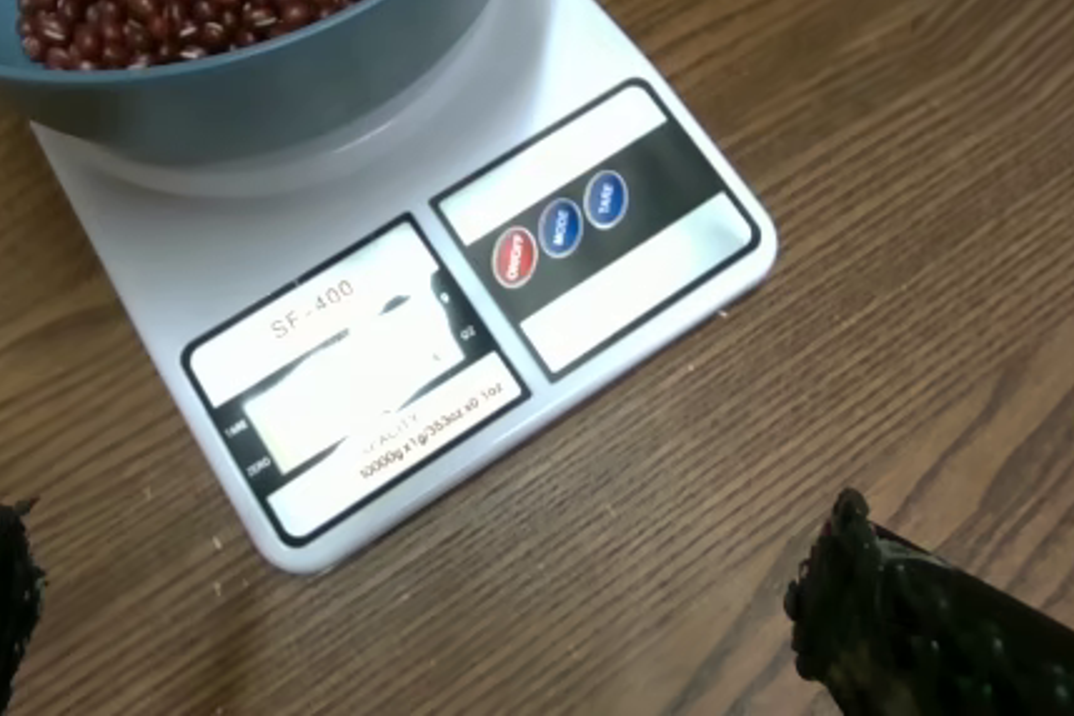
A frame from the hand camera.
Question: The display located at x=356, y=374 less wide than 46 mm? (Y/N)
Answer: N

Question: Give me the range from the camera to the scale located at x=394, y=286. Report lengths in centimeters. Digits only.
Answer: 20.5

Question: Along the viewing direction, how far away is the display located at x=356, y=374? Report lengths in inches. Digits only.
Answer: 7.8

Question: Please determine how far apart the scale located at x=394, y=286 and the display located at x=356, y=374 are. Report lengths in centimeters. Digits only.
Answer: 2.4

